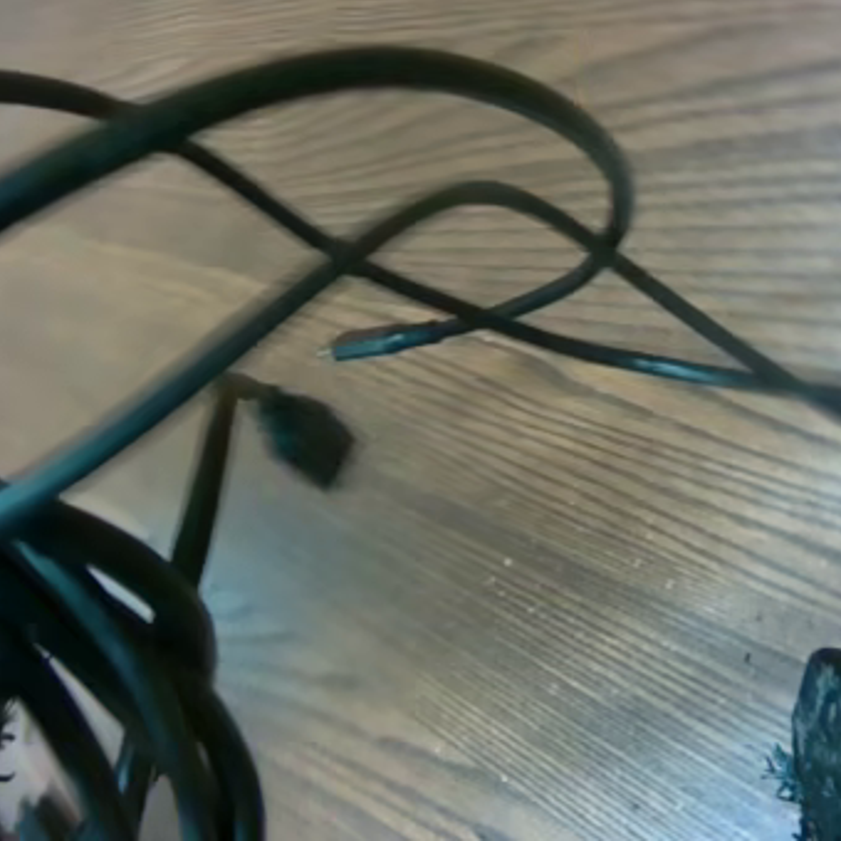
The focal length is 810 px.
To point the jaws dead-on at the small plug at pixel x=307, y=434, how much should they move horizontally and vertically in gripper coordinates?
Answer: Go 5.1 cm to the left and 11.0 cm down.
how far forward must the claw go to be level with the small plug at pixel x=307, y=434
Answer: About 27.5 cm, forward only.
